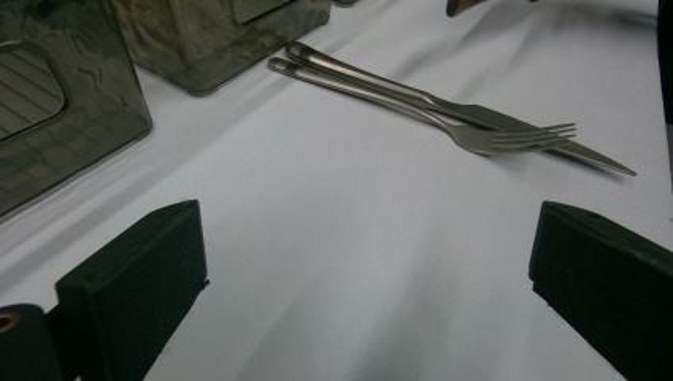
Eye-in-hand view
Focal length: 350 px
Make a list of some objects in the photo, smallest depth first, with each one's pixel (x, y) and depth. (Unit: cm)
1. transparent gray plastic container: [72, 97]; 14.5 cm
2. transparent gray plastic container: [194, 45]; 18.7 cm
3. silver metal fork: [475, 140]; 20.6 cm
4. silver metal knife: [475, 115]; 22.0 cm

